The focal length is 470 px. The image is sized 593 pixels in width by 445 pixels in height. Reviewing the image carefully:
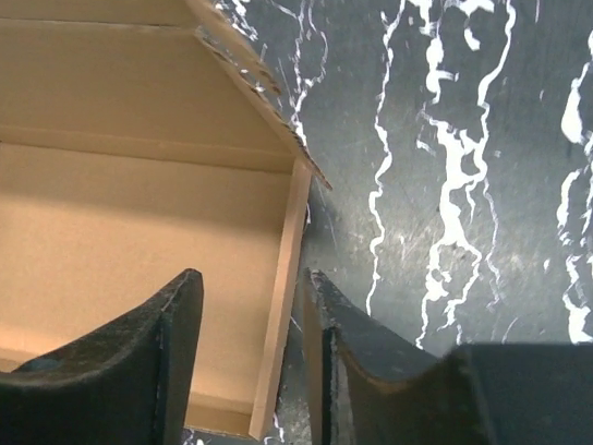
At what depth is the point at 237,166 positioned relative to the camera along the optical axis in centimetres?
25.2

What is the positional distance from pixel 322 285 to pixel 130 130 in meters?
0.127

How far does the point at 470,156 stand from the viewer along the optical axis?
9.57 inches

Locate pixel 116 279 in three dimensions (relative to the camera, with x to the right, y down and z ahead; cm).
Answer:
(-10.0, 3.2, 25.7)

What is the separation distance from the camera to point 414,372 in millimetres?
68

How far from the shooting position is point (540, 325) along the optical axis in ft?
0.742

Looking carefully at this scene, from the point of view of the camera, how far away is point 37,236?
26.8cm

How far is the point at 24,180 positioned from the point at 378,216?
20.9 cm

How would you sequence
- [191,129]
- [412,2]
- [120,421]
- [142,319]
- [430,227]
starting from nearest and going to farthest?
[120,421]
[142,319]
[191,129]
[430,227]
[412,2]

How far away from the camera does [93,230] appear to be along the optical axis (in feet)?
0.867

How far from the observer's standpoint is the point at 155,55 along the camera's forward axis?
4.79 inches

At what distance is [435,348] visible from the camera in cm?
23.1

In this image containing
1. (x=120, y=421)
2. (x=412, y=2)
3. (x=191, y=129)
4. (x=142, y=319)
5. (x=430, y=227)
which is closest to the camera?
(x=120, y=421)

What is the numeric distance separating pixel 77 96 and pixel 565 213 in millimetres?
222

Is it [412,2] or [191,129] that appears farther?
[412,2]

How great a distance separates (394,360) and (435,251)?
0.560 ft

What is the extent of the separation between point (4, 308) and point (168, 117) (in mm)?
173

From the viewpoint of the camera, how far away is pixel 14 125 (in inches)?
9.06

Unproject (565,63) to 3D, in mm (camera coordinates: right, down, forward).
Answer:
(135, -80, 244)

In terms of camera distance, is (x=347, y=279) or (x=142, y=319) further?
(x=347, y=279)

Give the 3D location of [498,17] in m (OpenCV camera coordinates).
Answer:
(0.106, -0.107, 0.253)

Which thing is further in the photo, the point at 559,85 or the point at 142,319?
the point at 559,85

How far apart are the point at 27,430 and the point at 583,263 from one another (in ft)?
0.797
